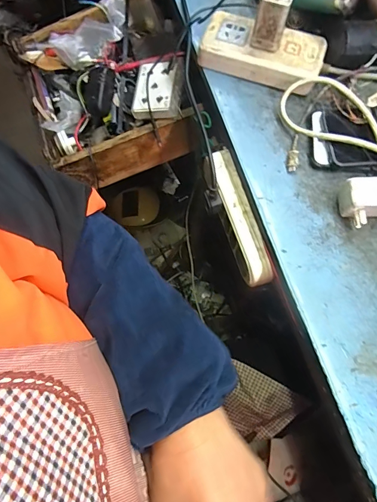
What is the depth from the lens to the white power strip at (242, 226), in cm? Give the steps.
Edges: (213, 152), (263, 285)
True size across the line of sight ≈ 17.7 cm
Size in the image = √((263 - 213)² + (285 - 152)²) = 142 px
Focal length ≈ 370 px
Depth = focal length × true size / size in the image = 370 × 17.7 / 142 = 46.1 cm
